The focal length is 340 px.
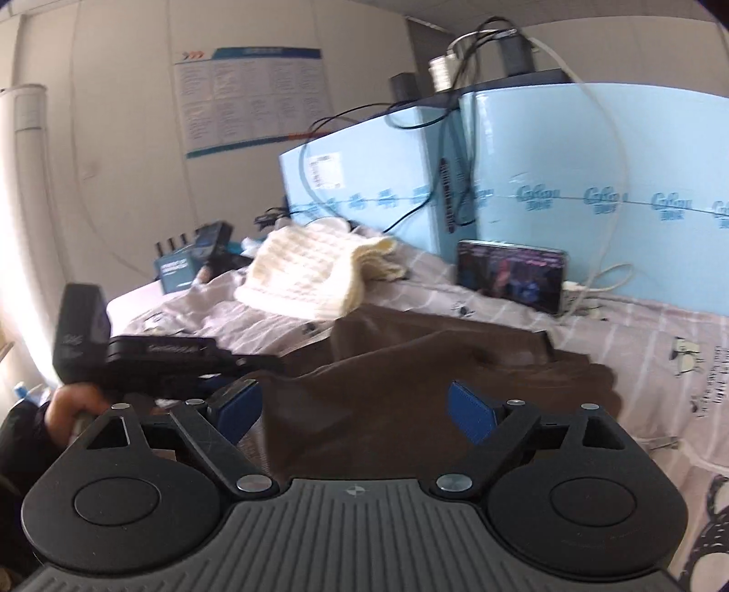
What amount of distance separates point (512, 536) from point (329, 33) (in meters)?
3.089

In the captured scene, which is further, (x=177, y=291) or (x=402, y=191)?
(x=177, y=291)

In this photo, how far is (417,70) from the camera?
9.213 feet

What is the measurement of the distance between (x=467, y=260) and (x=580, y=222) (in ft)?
0.533

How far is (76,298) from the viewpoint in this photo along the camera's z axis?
0.661 feet

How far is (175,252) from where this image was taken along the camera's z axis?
76.4 cm

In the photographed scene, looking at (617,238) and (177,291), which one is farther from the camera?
(177,291)

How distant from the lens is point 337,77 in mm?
2296

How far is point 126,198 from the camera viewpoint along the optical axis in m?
1.590

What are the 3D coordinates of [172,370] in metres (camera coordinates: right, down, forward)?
(-0.120, 0.044, 0.201)

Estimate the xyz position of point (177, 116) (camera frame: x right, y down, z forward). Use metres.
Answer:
(-1.083, -1.153, 1.667)

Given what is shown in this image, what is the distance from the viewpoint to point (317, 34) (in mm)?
2091

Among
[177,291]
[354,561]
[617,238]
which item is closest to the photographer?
[354,561]

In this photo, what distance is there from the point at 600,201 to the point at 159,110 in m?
2.216

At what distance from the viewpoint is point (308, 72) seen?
84.26 inches

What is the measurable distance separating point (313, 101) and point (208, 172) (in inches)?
38.70

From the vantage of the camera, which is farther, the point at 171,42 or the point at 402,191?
the point at 171,42

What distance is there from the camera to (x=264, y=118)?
6.654ft

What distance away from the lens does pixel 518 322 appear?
34.0 centimetres

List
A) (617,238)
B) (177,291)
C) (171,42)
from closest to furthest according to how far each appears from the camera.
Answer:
(617,238), (177,291), (171,42)

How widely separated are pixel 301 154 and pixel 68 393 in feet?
2.186

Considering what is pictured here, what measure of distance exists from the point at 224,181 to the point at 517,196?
200.3 cm

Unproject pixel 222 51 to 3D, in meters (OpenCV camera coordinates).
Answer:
(-0.882, -1.706, 1.706)
